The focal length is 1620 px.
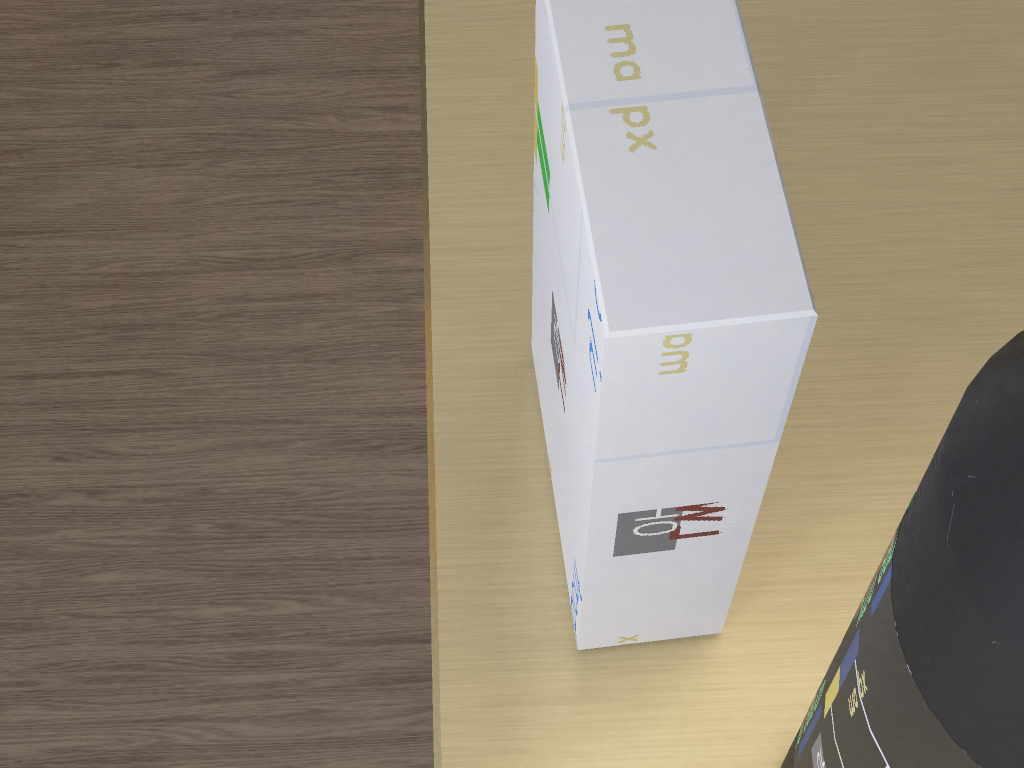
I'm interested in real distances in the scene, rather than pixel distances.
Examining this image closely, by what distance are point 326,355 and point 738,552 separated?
3.550 ft

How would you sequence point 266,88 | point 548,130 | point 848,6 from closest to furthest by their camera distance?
point 548,130 → point 848,6 → point 266,88

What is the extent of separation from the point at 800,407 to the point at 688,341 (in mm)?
175

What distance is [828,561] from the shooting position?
43.2 centimetres

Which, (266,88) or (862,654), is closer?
(862,654)

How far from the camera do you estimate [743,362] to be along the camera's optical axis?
296 mm

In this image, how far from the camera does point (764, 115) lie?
1.003ft

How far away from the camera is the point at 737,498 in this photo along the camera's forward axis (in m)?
0.35

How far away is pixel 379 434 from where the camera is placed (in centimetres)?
139.5

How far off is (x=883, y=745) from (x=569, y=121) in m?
0.13

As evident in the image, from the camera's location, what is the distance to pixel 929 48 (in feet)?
1.70

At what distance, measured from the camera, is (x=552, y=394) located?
40.9cm

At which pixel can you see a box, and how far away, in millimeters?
(659, 307), 285 millimeters

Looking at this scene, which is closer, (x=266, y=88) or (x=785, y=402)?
(x=785, y=402)

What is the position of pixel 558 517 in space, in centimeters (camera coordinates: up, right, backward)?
(-3.6, 1.2, -43.4)

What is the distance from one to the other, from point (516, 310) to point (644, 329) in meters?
0.19

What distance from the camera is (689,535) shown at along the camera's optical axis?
363 millimetres

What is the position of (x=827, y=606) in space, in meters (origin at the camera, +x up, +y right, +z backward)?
(-0.058, 0.083, -0.426)
